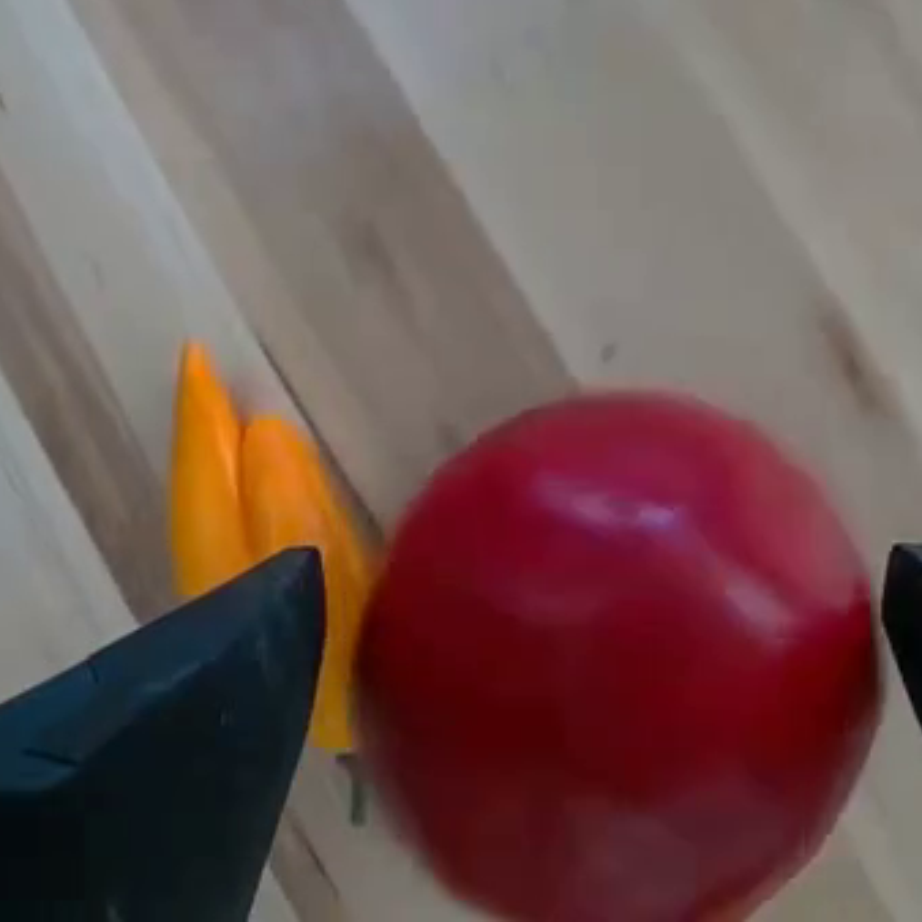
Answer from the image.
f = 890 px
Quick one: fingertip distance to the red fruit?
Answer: 18 mm
